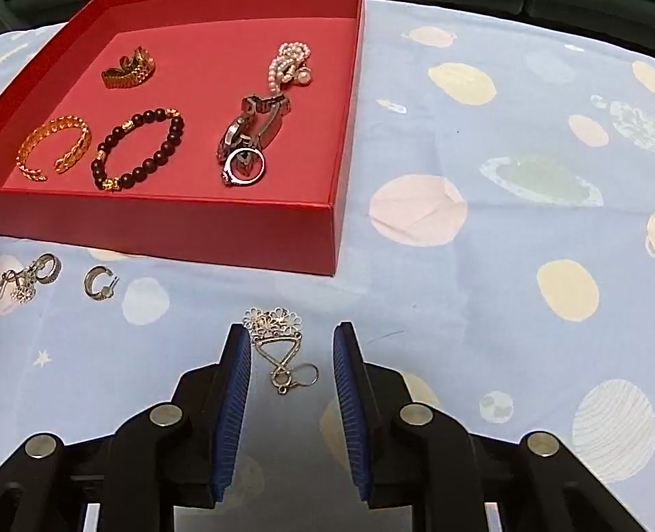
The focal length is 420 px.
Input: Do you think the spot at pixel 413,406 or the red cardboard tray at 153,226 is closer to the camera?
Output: It's the spot at pixel 413,406.
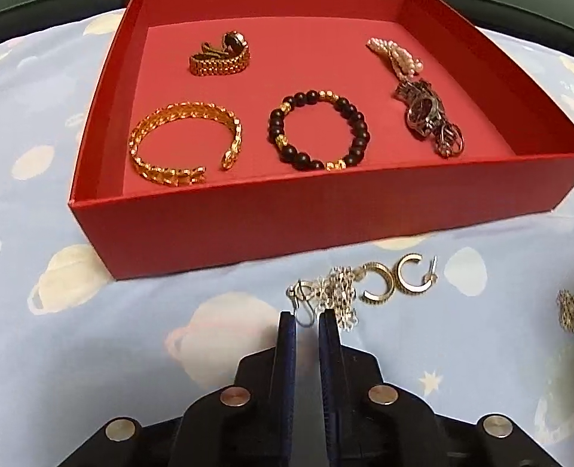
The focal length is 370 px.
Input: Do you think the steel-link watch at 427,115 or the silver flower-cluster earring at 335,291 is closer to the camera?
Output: It's the silver flower-cluster earring.
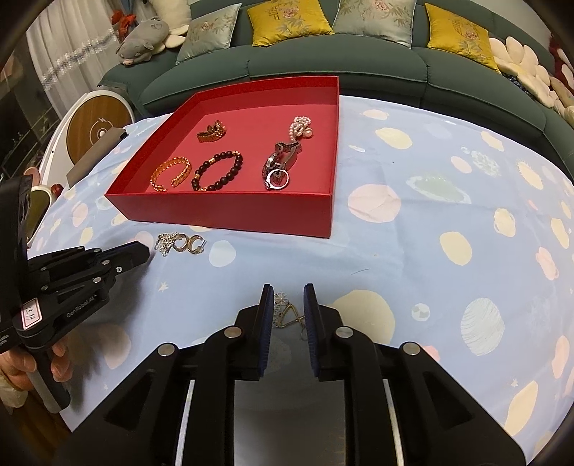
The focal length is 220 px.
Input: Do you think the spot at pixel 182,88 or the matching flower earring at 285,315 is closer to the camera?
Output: It's the matching flower earring at 285,315.
